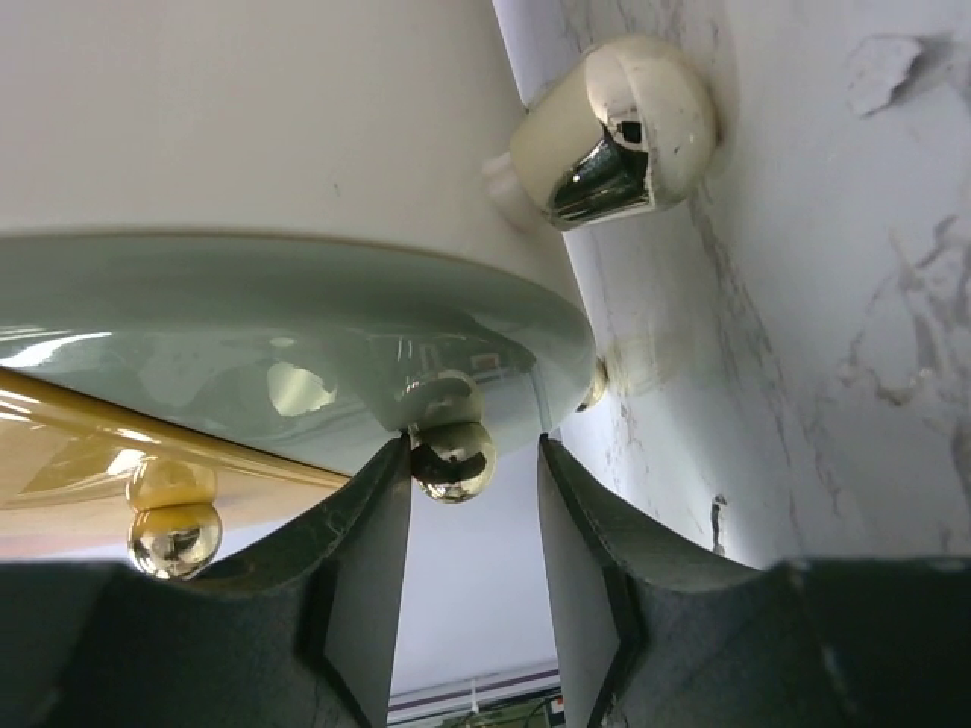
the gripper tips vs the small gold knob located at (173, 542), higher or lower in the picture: higher
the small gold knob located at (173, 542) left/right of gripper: left
